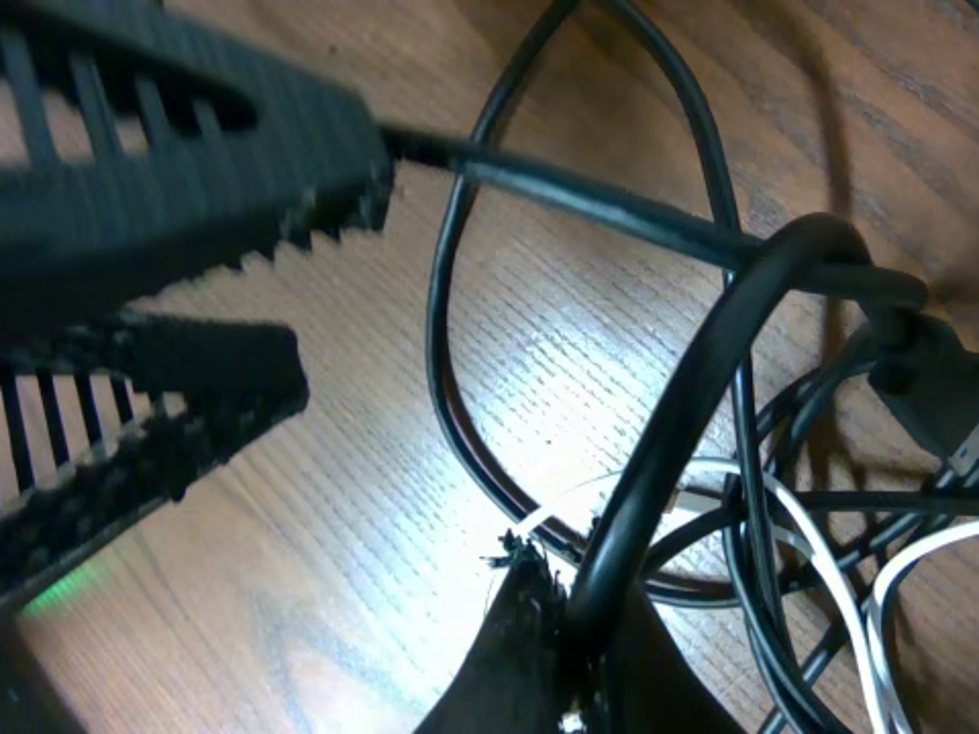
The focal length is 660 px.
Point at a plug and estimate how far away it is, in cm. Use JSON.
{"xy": [924, 378], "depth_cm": 13.5}
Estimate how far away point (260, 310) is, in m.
0.230
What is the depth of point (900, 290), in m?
0.113
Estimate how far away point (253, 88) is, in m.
0.069
